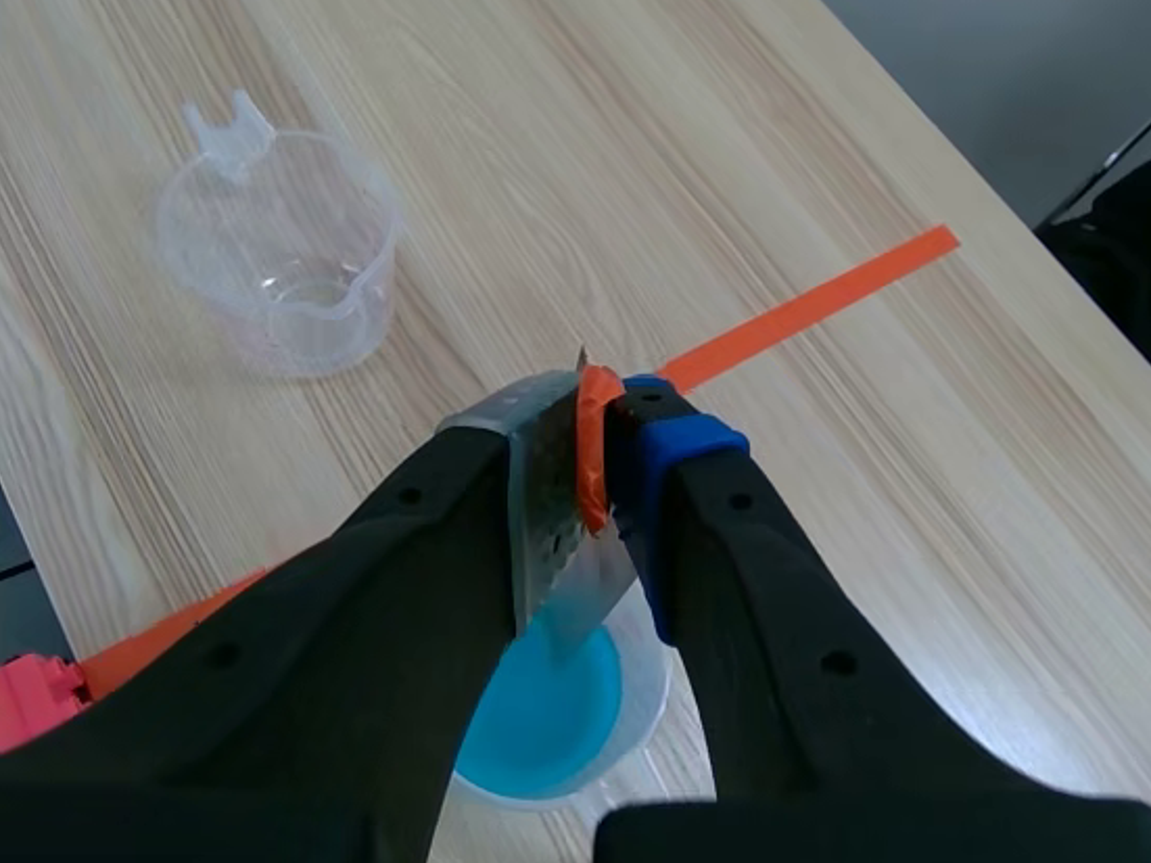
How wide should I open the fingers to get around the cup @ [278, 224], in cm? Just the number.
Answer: 9.6
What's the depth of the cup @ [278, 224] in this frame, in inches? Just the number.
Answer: 15.6
